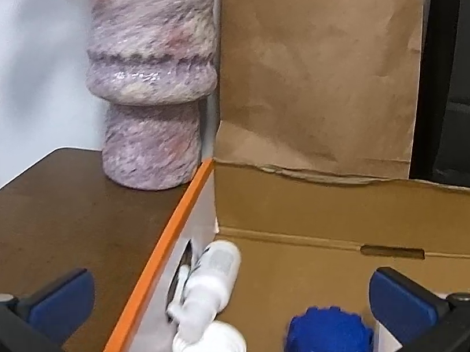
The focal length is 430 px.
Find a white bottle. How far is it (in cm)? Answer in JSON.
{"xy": [207, 289], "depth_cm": 24.8}
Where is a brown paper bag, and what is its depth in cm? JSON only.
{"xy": [320, 20], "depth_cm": 39.3}
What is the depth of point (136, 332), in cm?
17.3
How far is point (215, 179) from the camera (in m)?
0.34
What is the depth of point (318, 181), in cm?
33.6
